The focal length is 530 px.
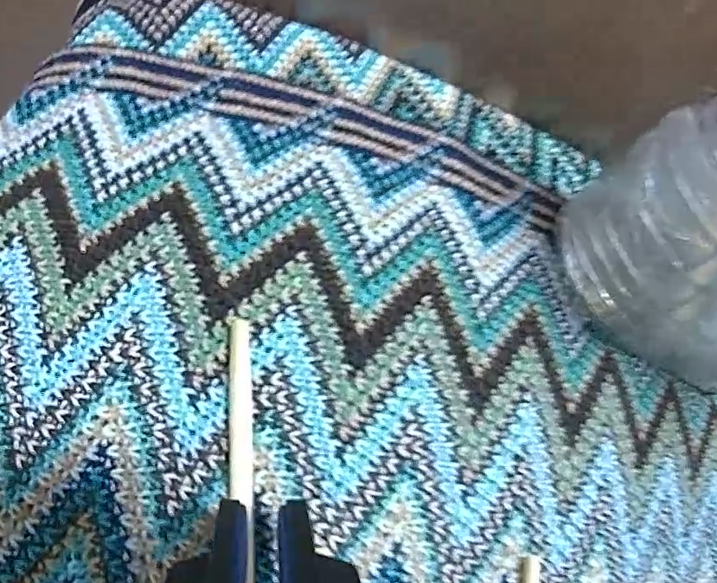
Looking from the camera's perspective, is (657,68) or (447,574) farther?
(657,68)

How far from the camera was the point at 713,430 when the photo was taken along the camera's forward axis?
0.220 m

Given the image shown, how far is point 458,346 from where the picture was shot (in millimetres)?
180

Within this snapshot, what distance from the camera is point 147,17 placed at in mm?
204

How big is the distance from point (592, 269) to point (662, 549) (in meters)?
0.120

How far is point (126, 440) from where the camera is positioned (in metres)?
0.128

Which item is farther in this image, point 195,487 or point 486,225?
point 486,225

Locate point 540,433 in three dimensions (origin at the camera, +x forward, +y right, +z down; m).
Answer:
(0.178, 0.066, 0.048)

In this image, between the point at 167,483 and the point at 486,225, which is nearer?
the point at 167,483

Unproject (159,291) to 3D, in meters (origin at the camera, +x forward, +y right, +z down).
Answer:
(0.151, -0.059, -0.001)

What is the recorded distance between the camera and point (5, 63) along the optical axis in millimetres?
260

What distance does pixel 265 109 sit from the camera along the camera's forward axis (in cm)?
19.8

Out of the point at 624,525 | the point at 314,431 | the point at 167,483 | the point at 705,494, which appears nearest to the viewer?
the point at 167,483

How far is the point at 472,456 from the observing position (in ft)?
0.538

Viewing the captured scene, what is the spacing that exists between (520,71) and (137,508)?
0.253 meters

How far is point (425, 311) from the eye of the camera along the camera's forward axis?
182mm

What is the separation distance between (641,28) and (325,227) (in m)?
0.184

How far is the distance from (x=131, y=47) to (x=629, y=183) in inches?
8.02

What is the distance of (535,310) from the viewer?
20.2 centimetres

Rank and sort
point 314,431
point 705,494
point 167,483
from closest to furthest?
point 167,483, point 314,431, point 705,494

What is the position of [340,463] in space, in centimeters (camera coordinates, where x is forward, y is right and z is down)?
(14.7, -0.5, 4.9)

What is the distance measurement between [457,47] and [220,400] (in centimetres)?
20.2

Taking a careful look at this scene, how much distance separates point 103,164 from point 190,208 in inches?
1.41
